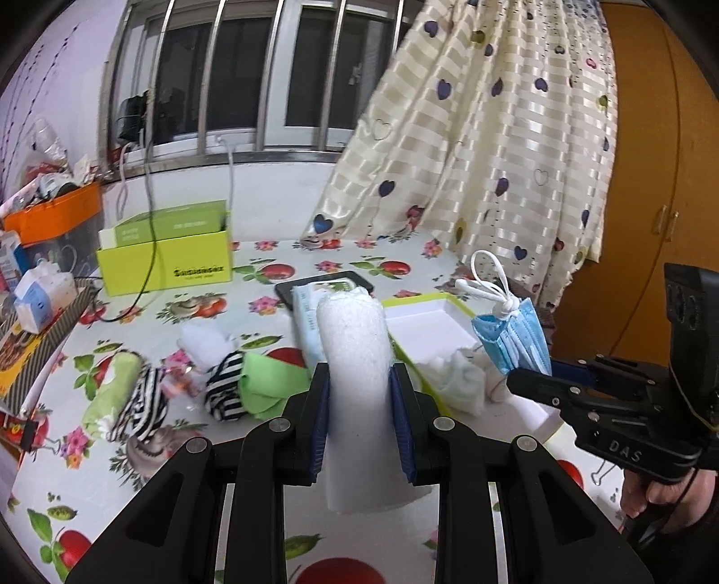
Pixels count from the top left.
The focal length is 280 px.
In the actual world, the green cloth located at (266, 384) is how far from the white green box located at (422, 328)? about 9.4in
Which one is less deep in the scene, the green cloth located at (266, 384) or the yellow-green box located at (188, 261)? the green cloth
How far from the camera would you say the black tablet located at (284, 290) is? about 17.2in
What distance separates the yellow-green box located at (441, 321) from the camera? about 16.9in
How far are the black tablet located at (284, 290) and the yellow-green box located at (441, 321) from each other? about 10.2in
